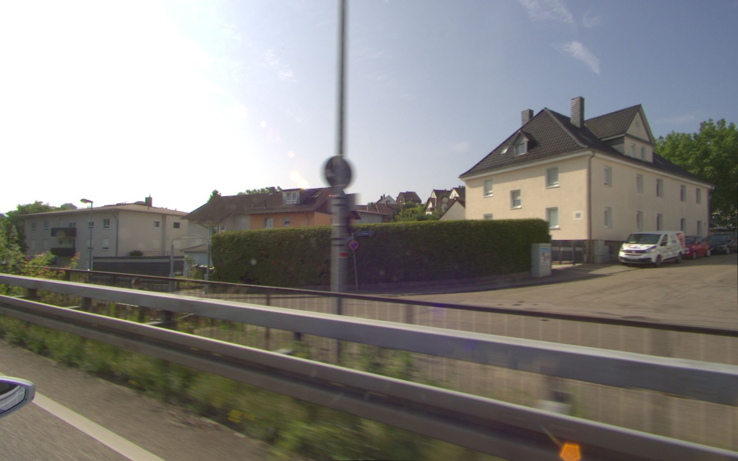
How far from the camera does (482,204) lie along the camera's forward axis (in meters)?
31.1

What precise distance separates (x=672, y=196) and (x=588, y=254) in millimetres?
13750

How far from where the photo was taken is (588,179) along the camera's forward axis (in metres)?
24.1

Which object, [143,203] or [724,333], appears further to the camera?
[143,203]

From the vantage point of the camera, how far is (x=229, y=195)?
4935 centimetres

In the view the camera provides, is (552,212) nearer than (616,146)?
Yes

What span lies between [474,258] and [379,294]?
16.5 ft

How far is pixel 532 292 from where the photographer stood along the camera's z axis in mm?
14467

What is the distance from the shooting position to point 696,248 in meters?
25.2

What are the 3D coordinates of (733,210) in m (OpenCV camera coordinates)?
(40.46, -2.89, 41.92)

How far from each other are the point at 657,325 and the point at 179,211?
63071mm

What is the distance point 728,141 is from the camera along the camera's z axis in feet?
140

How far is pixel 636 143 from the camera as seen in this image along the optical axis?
1160 inches

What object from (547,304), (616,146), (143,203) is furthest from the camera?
(143,203)

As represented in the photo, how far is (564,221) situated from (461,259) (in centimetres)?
1104

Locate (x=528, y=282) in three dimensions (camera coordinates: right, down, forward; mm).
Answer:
(7815, 2111, 18511)

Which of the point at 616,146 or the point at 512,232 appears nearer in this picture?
the point at 512,232

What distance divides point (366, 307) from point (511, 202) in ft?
64.0

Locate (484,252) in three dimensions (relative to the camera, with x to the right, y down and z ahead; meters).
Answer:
(5.72, 0.74, 18.78)

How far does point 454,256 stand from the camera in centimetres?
1849

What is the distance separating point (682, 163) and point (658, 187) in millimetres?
18955

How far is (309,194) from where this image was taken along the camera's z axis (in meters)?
41.2

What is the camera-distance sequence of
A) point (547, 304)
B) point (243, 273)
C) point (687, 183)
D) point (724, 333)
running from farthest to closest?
point (687, 183) → point (243, 273) → point (547, 304) → point (724, 333)
